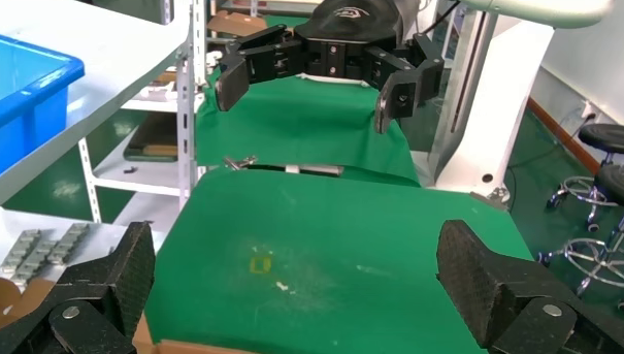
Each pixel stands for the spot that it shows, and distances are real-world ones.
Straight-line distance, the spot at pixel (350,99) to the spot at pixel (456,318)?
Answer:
Close to 87.3 centimeters.
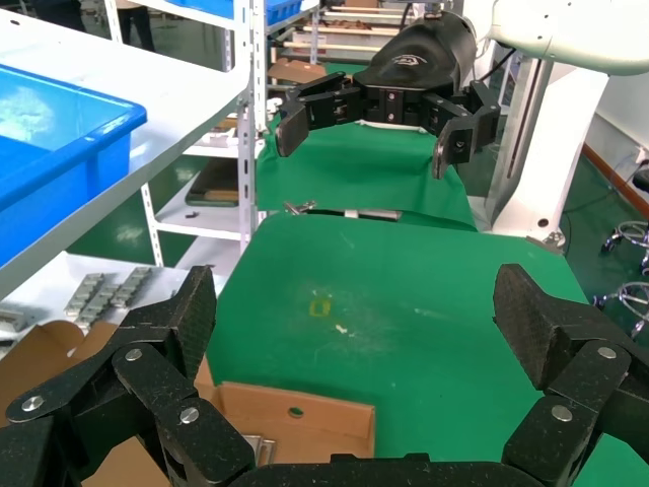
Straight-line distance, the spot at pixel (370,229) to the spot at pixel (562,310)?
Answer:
Close to 75.9 centimeters.
